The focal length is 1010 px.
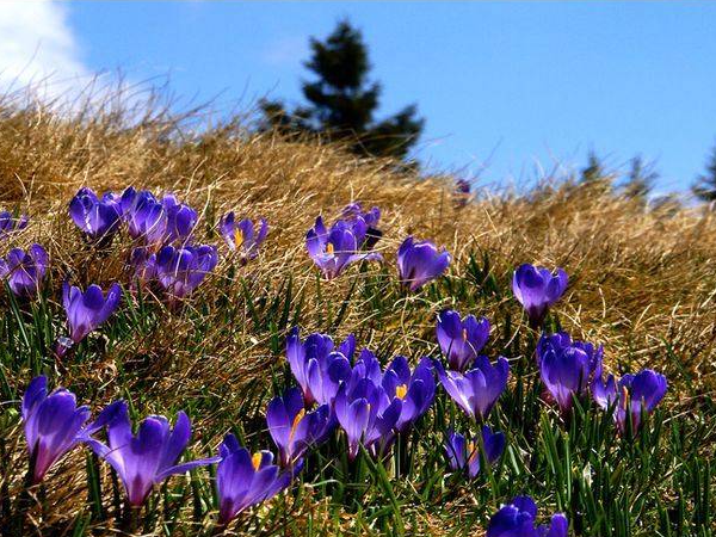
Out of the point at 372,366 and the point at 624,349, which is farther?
the point at 624,349

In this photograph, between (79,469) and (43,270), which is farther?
(43,270)

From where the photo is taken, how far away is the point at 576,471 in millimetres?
2164

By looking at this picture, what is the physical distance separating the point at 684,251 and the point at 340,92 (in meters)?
24.0

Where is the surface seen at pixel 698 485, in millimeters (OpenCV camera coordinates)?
(728, 463, 2142)

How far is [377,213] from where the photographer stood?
3928 mm

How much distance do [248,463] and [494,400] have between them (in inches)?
31.4

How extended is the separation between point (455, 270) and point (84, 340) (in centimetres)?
164

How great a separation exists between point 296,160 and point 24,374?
138 inches

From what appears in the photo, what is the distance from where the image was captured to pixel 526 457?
235cm

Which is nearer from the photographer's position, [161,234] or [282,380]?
[282,380]

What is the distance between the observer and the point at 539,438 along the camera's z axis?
2.41 m

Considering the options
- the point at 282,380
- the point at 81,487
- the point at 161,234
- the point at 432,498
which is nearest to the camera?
the point at 81,487

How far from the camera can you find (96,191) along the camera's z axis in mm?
4577

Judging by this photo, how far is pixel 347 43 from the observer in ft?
92.8

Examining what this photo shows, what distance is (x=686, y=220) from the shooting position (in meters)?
6.85

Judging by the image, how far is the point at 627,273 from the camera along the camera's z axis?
164 inches

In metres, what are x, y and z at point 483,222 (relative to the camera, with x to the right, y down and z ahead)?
(0.62, -0.23, 4.97)

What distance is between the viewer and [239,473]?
5.17ft

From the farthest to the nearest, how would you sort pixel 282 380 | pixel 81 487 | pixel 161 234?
pixel 161 234
pixel 282 380
pixel 81 487

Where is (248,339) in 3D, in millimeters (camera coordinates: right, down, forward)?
(-296, 193, 2750)

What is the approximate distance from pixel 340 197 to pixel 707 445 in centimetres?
282

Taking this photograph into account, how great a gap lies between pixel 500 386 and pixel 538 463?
26cm
